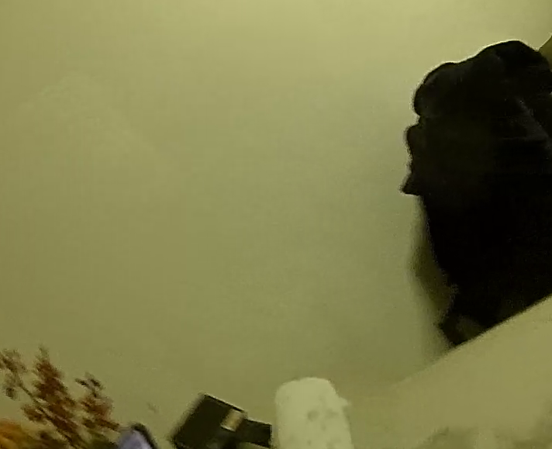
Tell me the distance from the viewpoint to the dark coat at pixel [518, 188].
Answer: 917 millimeters
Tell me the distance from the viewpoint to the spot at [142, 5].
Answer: 1293 millimeters
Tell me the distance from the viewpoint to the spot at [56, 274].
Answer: 929 millimeters
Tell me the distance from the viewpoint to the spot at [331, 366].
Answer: 998 millimeters
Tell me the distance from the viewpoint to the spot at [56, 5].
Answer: 1221 millimeters
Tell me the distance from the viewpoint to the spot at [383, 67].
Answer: 1434 millimeters
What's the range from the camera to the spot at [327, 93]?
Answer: 1322 millimeters
